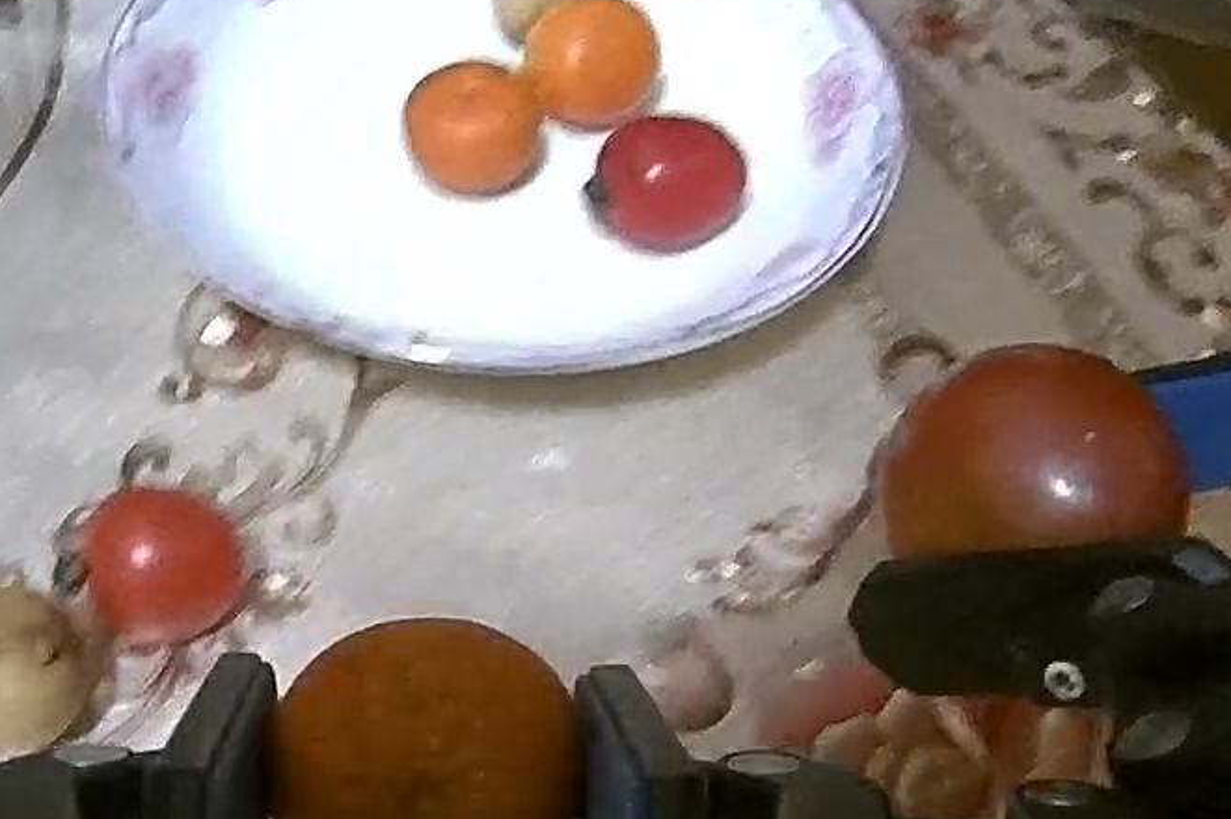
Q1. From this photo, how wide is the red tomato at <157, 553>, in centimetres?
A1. 2.8 centimetres.

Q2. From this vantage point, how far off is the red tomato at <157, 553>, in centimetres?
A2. 23.5 centimetres.

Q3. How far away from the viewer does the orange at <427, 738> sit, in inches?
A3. 5.2 inches.

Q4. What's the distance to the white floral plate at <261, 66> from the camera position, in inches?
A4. 13.1 inches.

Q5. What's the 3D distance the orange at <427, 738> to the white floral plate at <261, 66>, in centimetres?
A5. 23.3 centimetres.

